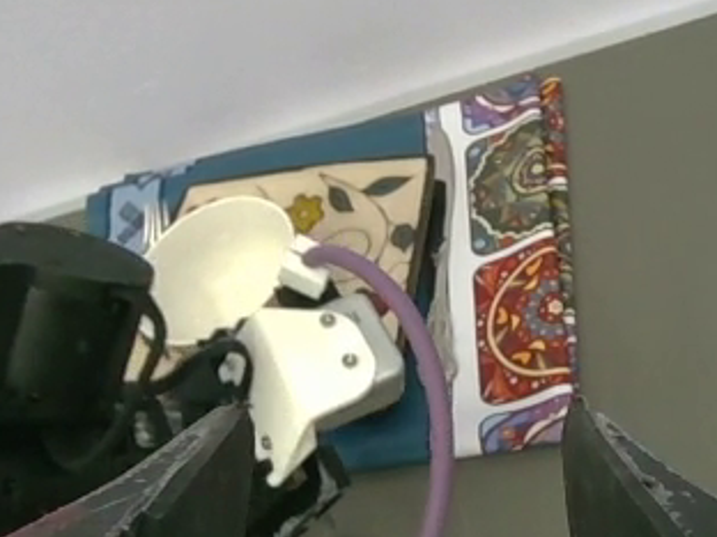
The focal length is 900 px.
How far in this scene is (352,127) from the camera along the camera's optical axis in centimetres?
72.8

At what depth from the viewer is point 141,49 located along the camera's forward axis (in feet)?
2.370

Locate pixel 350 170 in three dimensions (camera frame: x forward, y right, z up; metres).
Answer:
(0.681, -0.005, 0.073)

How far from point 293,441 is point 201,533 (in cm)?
23.6

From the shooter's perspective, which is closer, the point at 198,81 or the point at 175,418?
the point at 175,418

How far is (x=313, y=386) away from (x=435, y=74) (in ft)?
1.481

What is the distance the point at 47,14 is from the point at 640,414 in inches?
20.42

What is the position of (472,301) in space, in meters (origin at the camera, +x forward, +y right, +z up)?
(0.576, 0.074, -0.022)

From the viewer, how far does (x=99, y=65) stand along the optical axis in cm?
73.3

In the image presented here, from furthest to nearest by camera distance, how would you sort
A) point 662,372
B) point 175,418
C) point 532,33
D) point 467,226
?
point 532,33
point 467,226
point 662,372
point 175,418

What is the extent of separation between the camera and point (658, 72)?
0.643 meters

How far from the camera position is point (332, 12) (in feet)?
2.294

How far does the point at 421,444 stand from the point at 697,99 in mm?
310

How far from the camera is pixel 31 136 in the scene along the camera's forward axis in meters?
0.787

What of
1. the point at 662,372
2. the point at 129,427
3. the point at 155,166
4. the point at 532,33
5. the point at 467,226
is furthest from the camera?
the point at 155,166

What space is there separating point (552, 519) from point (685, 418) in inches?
3.61

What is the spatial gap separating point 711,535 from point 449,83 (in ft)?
2.175

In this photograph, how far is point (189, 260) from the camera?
61.2 centimetres

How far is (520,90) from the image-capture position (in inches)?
26.40

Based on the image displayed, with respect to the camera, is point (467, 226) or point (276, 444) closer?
point (276, 444)

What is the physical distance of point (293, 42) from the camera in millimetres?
719

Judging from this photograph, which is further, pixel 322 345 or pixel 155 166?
pixel 155 166

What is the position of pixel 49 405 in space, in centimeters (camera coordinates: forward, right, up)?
(30.9, -10.3, -4.6)
